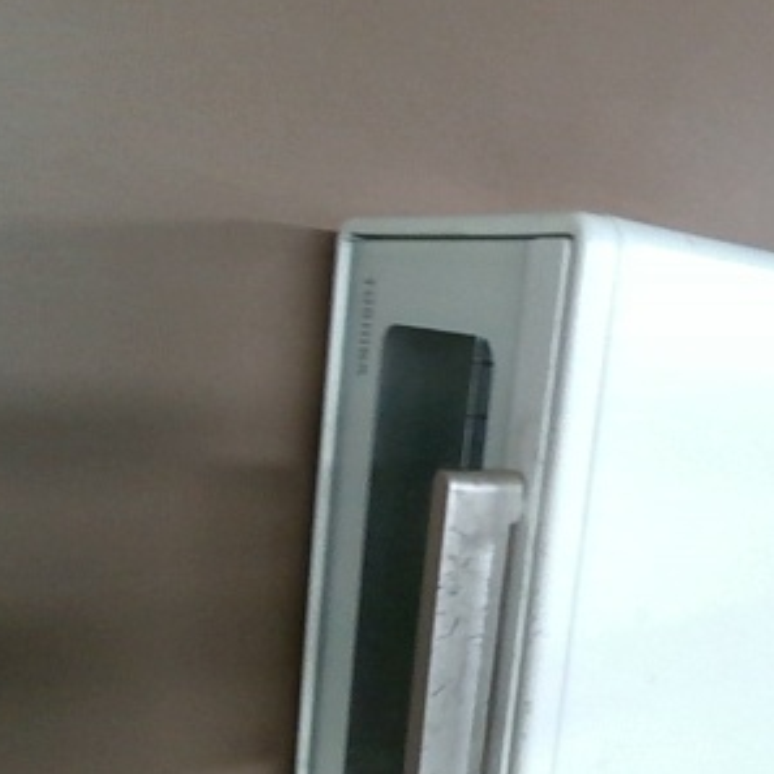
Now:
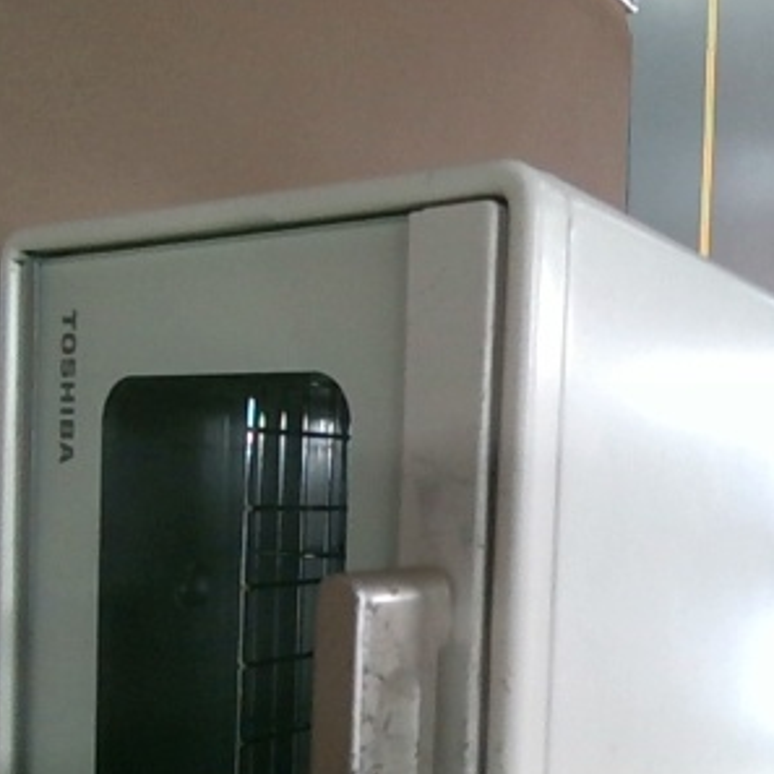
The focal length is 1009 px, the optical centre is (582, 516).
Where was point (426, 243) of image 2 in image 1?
[534, 262]
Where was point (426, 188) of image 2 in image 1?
[537, 225]
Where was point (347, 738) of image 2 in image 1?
[439, 569]
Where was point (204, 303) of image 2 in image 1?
[433, 282]
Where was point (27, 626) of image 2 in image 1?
[339, 478]
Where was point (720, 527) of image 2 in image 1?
out of view
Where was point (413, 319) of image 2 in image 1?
[524, 311]
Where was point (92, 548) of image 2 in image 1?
[372, 433]
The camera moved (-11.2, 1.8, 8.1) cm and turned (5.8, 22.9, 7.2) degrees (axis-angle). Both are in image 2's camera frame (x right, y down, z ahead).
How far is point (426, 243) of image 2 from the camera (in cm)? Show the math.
In image 1: (534, 262)
Lens distortion: small
With the camera's turn undone = (534, 262) rotated by (-5.8, -22.9, -7.2) degrees = (75, 383)
Disparity in x = 75 - 426 = -351 px
Pixels from centre = 75 - 582 = -507 px
Depth = (focal length * move right - pixels from centre * move ahead) / disparity = (1009 * (-11.2) - (-507) * 8.1) / (-351) = (-11300.8 - (-4106.7)) / (-351) = -7194.1 / (-351) = 20.5 cm
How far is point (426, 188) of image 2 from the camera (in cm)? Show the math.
In image 1: (537, 225)
Lens distortion: small
With the camera's turn undone = (537, 225) rotated by (-5.8, -22.9, -7.2) degrees = (74, 343)
Disparity in x = 74 - 426 = -352 px
Pixels from centre = 74 - 582 = -508 px
Depth = (focal length * move right - pixels from centre * move ahead) / disparity = (1009 * (-11.2) - (-508) * 8.1) / (-352) = (-11300.8 - (-4114.8)) / (-352) = -7186 / (-352) = 20.4 cm
